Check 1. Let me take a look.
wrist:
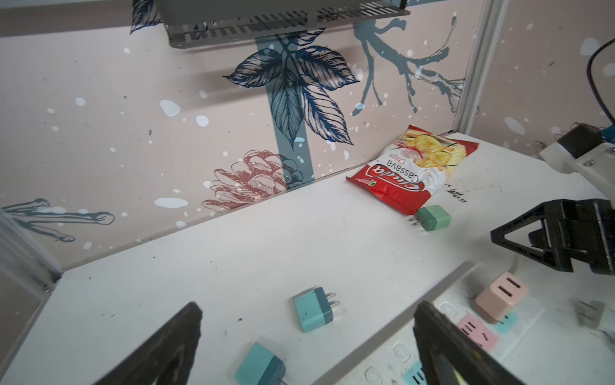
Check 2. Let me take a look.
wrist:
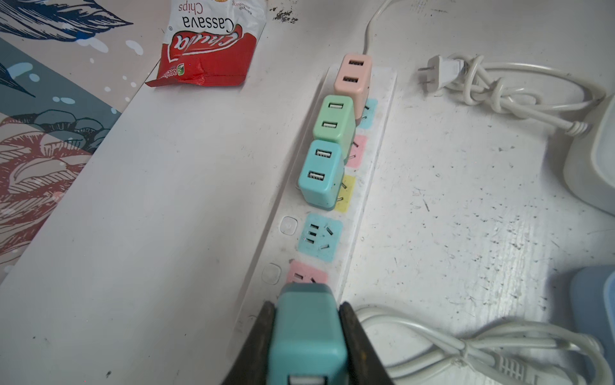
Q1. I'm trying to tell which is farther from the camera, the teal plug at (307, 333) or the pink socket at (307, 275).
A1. the pink socket

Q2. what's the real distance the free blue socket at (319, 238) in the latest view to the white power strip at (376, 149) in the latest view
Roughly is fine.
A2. roughly 10 centimeters

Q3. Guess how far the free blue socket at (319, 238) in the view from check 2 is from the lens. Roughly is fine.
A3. roughly 19 centimeters

